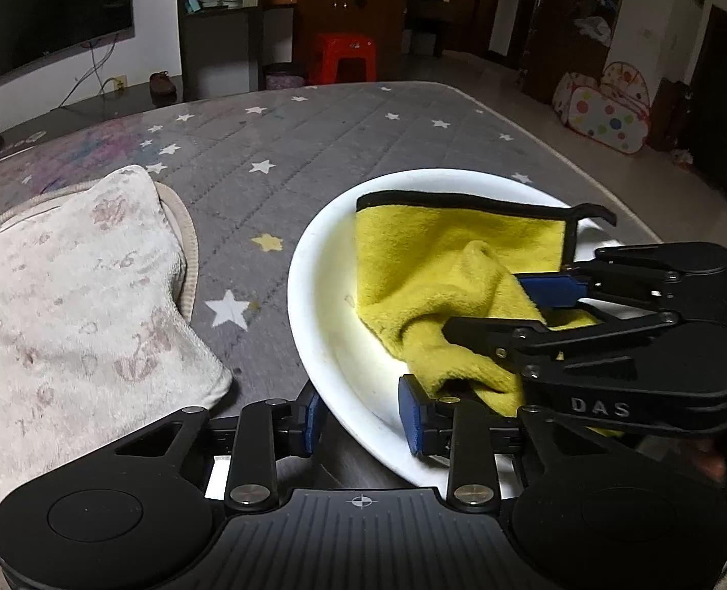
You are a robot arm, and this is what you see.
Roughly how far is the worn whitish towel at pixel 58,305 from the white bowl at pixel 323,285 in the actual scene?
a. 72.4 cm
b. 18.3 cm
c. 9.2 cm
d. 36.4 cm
b. 18.3 cm
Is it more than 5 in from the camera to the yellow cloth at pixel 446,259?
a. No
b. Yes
b. Yes
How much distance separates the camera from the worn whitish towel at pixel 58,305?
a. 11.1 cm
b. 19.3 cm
b. 19.3 cm
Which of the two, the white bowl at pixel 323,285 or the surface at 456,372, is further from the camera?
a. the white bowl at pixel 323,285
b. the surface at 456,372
a. the white bowl at pixel 323,285
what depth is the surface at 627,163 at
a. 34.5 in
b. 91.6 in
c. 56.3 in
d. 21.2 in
b. 91.6 in
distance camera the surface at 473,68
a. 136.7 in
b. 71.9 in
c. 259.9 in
a. 136.7 in
